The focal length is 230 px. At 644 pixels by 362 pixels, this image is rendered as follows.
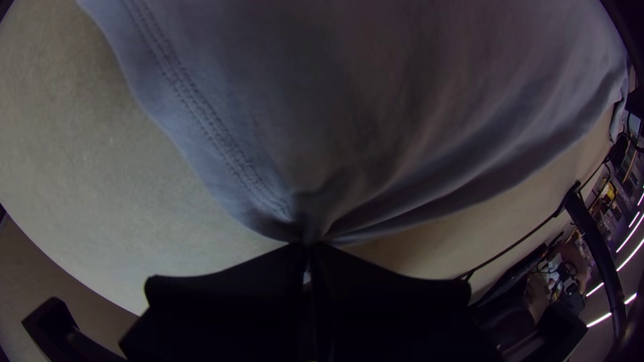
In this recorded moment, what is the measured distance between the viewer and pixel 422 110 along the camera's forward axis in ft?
0.24

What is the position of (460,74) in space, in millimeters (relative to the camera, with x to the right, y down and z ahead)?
(56, -40, 64)

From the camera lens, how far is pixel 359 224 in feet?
0.34

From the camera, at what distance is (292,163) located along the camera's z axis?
3.19 inches

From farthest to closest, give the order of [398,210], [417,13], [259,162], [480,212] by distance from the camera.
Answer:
1. [480,212]
2. [398,210]
3. [259,162]
4. [417,13]

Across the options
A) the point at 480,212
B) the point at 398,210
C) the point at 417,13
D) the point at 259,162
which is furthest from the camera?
the point at 480,212

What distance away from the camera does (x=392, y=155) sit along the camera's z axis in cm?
8.2

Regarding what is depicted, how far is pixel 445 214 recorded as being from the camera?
0.358 ft

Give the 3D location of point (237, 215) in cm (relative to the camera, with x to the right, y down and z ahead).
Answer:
(-2.9, 1.3, 9.3)

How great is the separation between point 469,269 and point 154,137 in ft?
0.90

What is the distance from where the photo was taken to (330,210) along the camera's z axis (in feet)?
0.31

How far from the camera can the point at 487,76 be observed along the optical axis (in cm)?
6.3

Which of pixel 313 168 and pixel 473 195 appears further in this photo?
pixel 473 195

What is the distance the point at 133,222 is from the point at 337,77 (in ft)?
0.39

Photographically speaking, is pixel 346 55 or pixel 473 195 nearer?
pixel 346 55

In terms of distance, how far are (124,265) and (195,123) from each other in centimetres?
14.2

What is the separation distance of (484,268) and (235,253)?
265 mm

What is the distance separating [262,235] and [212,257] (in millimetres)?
38

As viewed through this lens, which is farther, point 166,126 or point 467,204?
point 467,204

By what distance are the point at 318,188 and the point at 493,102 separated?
8.5 cm

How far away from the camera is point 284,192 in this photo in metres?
0.09

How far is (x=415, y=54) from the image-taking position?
2.37 inches

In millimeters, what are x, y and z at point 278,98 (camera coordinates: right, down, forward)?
(-9, -26, 67)
